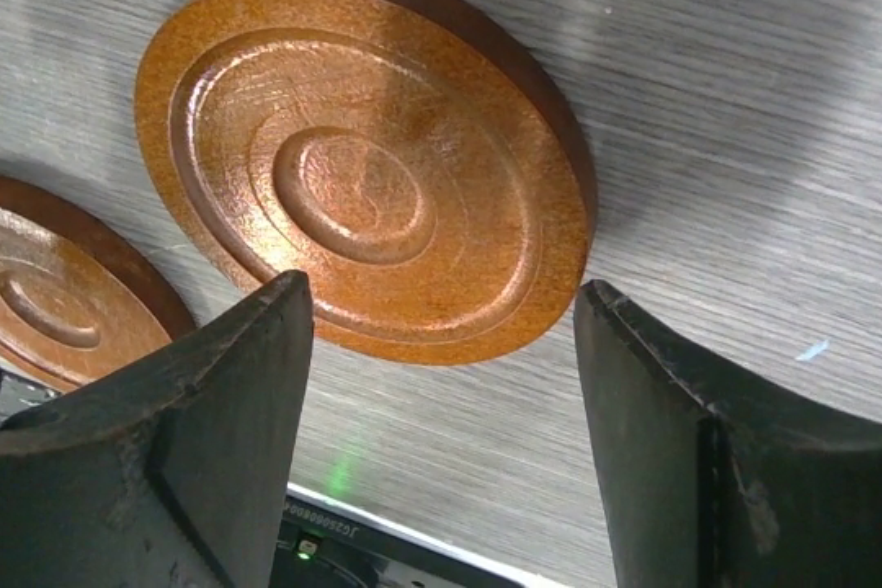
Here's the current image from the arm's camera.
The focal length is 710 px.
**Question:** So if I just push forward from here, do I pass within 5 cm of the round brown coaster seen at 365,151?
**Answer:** yes

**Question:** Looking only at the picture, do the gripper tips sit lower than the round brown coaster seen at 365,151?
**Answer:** Yes.

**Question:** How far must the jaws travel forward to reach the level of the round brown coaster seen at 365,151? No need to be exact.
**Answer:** That'd be 3 cm.

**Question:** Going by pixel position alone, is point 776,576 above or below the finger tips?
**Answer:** Point 776,576 appears below the finger tips in the camera image.

